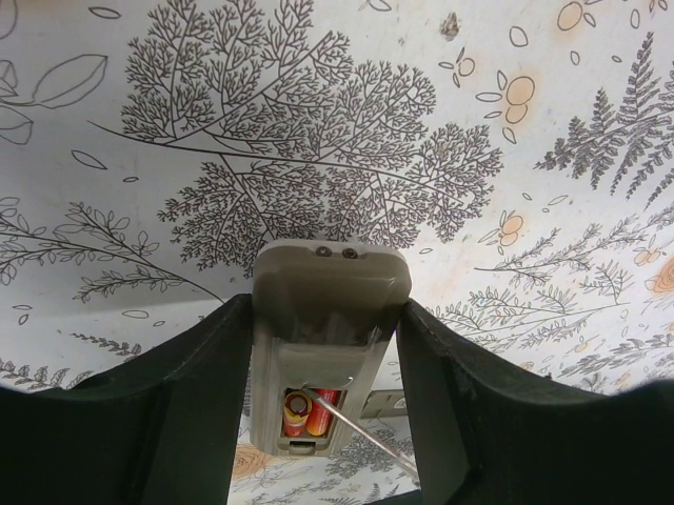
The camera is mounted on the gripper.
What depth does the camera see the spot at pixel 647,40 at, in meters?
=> 0.139 m
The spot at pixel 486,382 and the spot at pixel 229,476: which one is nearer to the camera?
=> The spot at pixel 486,382
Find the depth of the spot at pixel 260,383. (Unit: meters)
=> 0.160 m
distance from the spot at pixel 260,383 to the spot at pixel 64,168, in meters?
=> 0.099 m
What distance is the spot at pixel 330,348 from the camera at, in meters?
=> 0.145 m
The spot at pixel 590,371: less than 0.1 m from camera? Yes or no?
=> No
